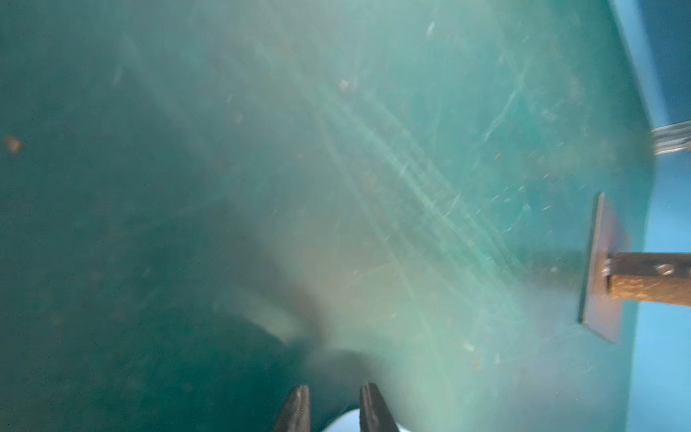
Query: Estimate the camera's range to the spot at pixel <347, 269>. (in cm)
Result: 11.6 cm
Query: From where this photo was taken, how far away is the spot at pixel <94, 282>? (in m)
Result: 0.069 m
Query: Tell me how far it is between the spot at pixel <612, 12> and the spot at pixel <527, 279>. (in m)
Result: 0.329 m
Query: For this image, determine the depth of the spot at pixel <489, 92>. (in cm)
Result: 18.4 cm
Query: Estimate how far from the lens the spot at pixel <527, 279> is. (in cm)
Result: 21.2 cm
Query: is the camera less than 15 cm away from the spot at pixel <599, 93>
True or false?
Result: false
